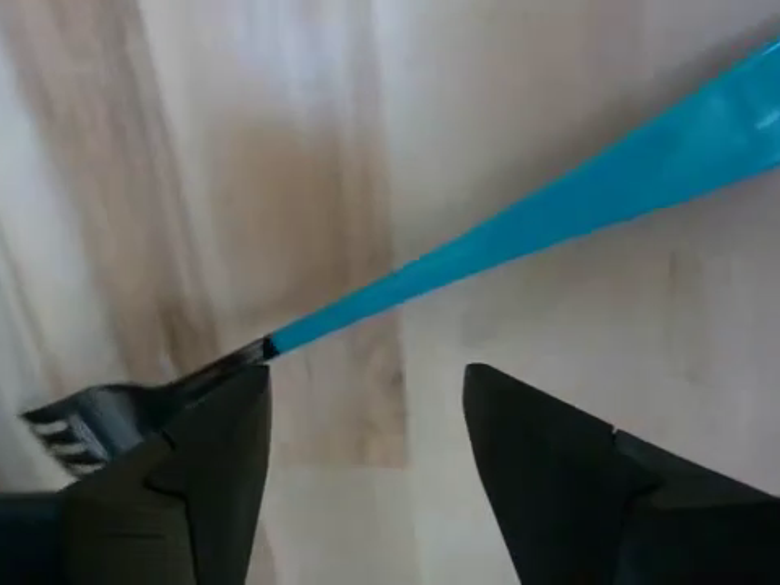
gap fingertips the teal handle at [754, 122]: 8cm
